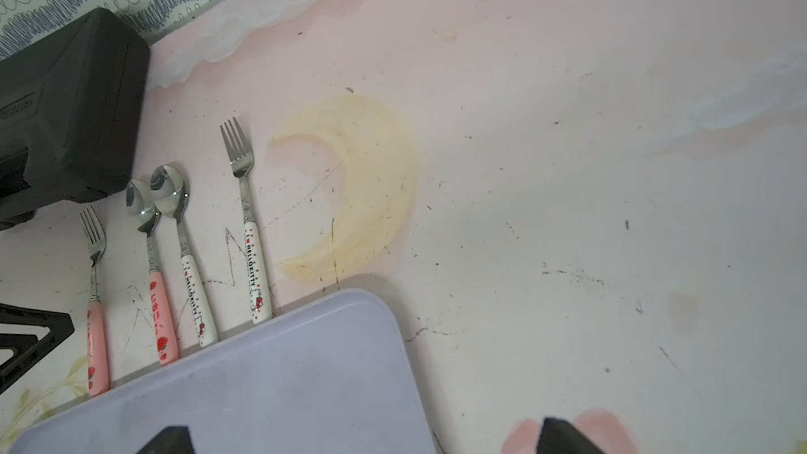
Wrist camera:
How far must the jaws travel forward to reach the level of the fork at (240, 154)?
About 28.3 cm, forward only.
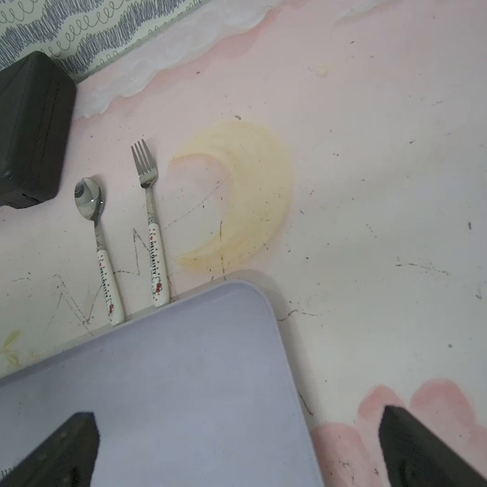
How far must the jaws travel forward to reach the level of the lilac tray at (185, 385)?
About 11.9 cm, forward only.
